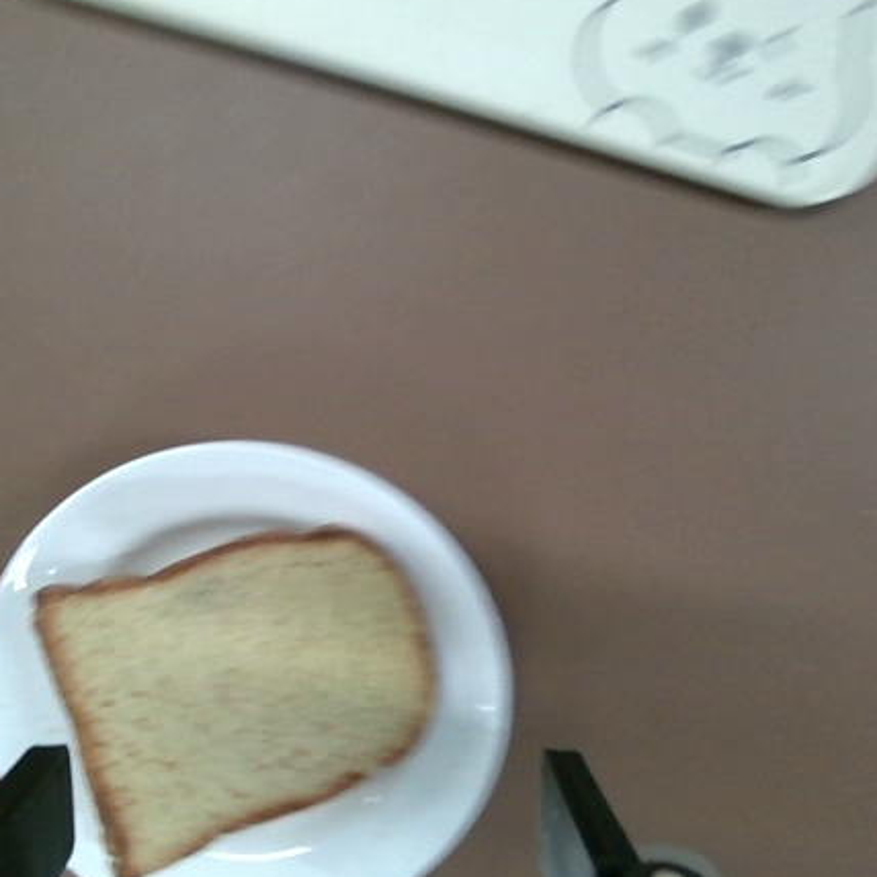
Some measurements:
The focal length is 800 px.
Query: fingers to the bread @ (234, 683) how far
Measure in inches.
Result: It's 6.1 in.
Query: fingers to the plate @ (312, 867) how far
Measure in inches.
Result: It's 9.1 in.
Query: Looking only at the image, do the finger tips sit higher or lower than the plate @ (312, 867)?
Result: The finger tips are higher in the image.
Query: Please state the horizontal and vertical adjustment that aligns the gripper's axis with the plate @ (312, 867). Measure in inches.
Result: Shift 0.5 in left and 5.5 in down.
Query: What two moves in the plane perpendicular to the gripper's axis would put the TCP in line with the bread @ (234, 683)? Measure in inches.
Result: Shift 1.6 in left and 1.5 in down.
